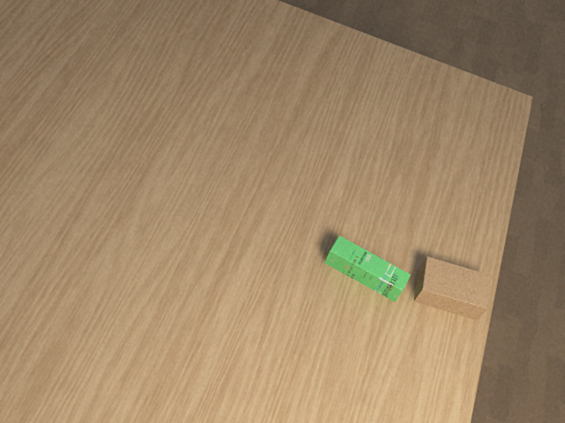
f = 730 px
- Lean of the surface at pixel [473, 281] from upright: 90 degrees
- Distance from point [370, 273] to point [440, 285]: 106 mm
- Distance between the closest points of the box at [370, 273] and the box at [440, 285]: 20 mm
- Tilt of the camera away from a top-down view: 35 degrees
